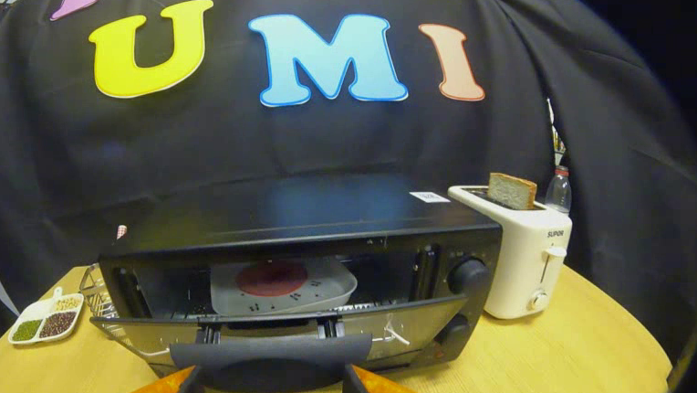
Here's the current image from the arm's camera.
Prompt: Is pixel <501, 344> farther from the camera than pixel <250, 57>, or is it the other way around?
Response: pixel <250, 57>

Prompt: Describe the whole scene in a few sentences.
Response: A black countertop oven with its door open sits on a yellowish wooden table, with a light-coloured dish inside it. Other kitchen items stand on either side of it. Behind the table hangs a dark curtain decorated with large colourful letters.

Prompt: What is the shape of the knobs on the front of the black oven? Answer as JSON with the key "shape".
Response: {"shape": "round"}

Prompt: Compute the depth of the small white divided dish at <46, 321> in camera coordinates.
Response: That's 0.244 m.

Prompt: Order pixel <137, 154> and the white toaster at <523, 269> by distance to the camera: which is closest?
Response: The nearer one is the white toaster at <523, 269>.

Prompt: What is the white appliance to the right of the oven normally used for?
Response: Toasting bread

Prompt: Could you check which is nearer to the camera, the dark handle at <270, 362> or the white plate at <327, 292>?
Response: It's the dark handle.

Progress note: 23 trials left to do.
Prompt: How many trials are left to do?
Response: 23 trials

